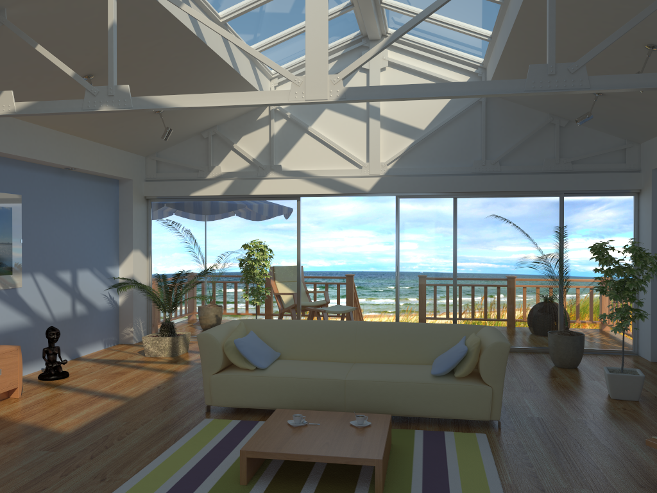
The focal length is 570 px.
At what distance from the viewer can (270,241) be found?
25.3 feet

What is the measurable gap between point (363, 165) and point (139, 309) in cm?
361

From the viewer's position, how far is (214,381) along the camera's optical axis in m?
4.50

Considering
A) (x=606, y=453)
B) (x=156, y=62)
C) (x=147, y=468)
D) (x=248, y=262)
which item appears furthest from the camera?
(x=248, y=262)

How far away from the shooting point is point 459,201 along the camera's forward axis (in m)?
7.23

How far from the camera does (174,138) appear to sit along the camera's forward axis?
7648 millimetres

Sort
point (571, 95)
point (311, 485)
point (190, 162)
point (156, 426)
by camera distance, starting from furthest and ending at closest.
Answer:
point (190, 162) > point (571, 95) > point (156, 426) > point (311, 485)

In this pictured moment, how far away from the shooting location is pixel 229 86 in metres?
6.60

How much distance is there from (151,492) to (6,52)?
3431 mm

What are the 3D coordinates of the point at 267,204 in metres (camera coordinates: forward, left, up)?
(7.72, 0.83, 0.57)

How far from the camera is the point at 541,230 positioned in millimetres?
7067

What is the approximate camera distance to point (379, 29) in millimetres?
7070

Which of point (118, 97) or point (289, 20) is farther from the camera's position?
point (289, 20)

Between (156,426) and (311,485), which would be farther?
(156,426)

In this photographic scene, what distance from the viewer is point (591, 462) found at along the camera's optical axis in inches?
140

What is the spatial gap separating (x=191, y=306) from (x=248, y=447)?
4.92 m

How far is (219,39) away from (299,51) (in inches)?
65.0

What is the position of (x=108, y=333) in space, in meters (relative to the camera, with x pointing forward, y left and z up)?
(7.39, 2.85, -1.13)

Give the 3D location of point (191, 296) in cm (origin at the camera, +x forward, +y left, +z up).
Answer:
(792, 191, -69)

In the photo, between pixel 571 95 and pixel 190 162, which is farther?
pixel 190 162

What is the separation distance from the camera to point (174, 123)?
23.3ft

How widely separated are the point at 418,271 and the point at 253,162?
2.65 metres

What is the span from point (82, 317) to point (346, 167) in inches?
148
